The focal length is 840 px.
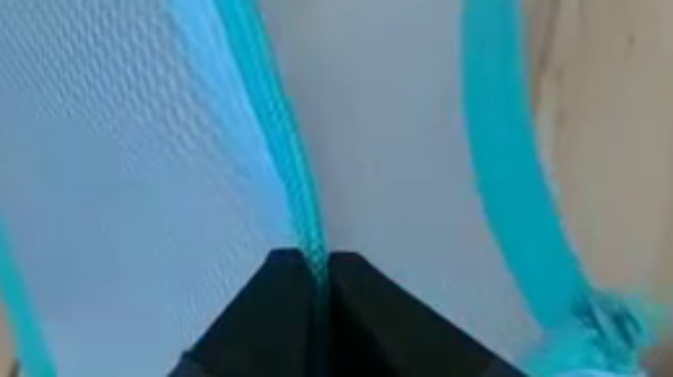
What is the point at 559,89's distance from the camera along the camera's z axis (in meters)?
0.330

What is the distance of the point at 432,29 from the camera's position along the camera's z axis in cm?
31.9

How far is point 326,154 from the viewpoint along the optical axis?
306 millimetres

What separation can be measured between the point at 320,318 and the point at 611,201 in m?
0.259

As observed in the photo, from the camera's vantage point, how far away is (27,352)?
296 mm

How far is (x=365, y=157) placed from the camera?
308 millimetres

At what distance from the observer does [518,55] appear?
1.068ft

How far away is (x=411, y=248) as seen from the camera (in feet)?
1.007

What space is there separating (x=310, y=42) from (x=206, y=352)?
0.803ft

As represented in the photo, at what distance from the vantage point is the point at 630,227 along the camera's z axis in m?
0.329

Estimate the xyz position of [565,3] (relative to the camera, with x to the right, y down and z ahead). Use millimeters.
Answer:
(87, -72, 332)

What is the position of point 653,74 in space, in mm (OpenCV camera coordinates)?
(120, -44, 335)

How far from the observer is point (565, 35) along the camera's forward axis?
1.087 ft

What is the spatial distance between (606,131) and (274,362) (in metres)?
0.281

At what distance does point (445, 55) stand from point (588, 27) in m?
0.059

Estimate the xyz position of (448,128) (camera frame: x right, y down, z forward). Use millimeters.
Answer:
(40, -22, 315)
